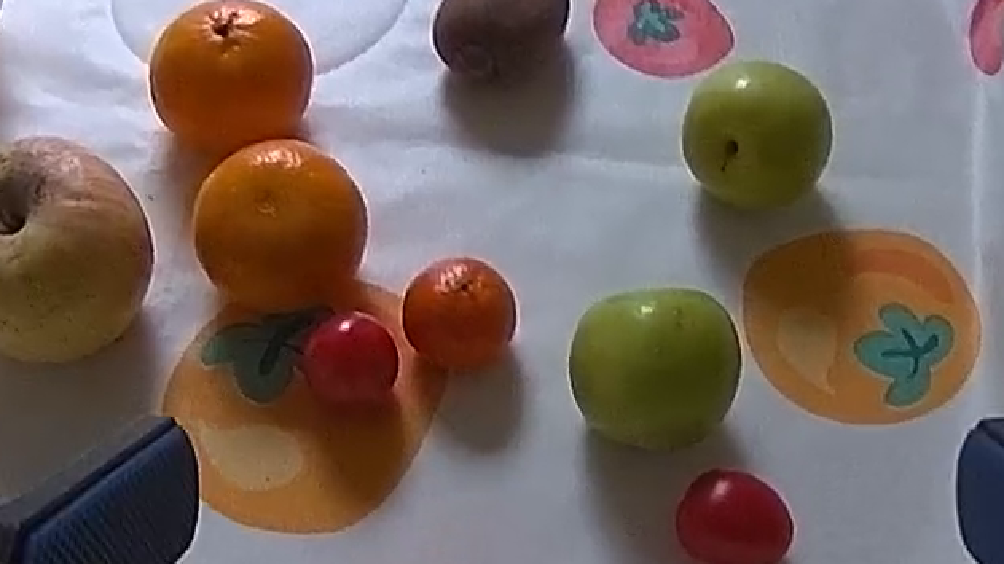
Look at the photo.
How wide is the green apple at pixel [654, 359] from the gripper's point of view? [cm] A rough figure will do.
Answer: about 5 cm
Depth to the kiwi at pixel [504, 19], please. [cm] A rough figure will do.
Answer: about 46 cm
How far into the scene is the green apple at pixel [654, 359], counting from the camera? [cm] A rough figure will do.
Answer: about 35 cm
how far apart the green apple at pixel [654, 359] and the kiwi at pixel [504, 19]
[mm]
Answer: about 161 mm
